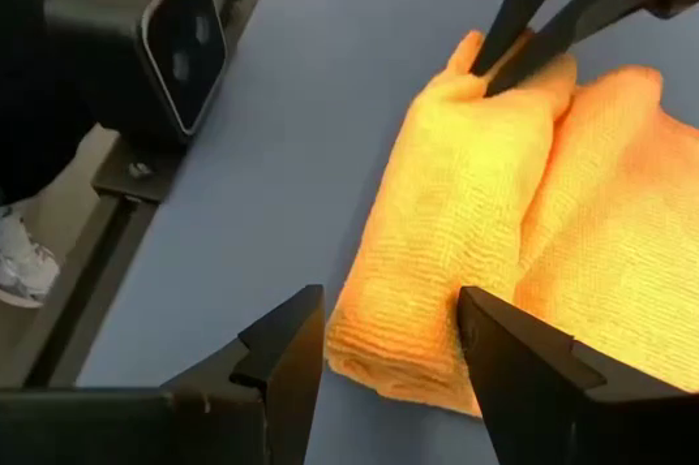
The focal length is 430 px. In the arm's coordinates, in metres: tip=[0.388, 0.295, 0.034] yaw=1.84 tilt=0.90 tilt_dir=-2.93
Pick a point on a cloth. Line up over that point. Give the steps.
Cloth: pixel (562, 202)
Spot straight below the gripper: (389, 305)
Gap right in the image ≈ 0.067 m
Gap up in the image ≈ 0.047 m
Image right, in the arm's axes = (cos(yaw), sin(yaw)) = (cos(1.84), sin(1.84)) = (-0.266, 0.964)
Image up, in the arm's axes = (-sin(yaw), cos(yaw)) = (-0.964, -0.266)
Move = gap right * image right + gap up * image up = 0.067 * (-0.266, 0.964) + 0.047 * (-0.964, -0.266) = (-0.063, 0.052) m
New position = tip + move = (0.388, 0.295) + (-0.063, 0.052) = (0.325, 0.347) m
Length of the move = sqrt((-0.063)^2 + 0.052^2) = 0.082 m
Lined up before the move (within 0.02 m)? 0.082 >= 0.02, so no
